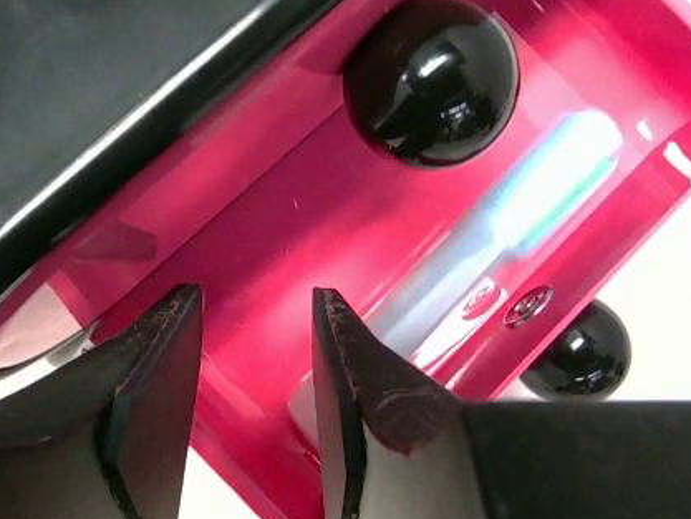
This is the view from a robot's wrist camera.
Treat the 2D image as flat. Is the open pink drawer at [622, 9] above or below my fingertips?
above
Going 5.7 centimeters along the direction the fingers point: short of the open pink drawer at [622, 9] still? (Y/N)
Y
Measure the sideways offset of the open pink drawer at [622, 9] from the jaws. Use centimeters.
right: 10.1 centimeters
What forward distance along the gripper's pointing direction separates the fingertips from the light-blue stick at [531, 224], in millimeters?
29 millimeters
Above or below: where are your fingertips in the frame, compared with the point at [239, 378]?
above
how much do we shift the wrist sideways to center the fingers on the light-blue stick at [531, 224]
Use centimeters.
right: 7.2 centimeters
